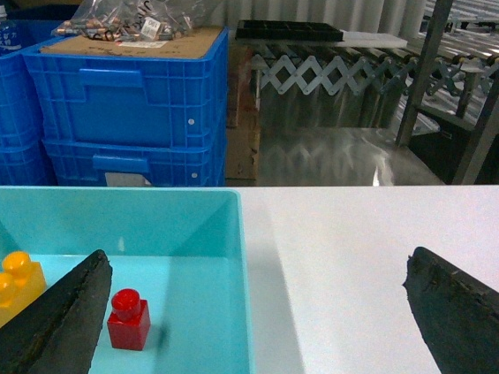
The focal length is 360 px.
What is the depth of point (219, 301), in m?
0.396
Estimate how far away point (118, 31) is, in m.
0.762
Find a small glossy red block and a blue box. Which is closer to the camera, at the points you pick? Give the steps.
Small glossy red block: pixel (129, 320), depth ~ 32.6 cm
Blue box: pixel (172, 241), depth ~ 44.5 cm
Comparison: 32.6 < 44.5
Closer to the camera: small glossy red block
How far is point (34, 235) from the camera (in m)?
0.440
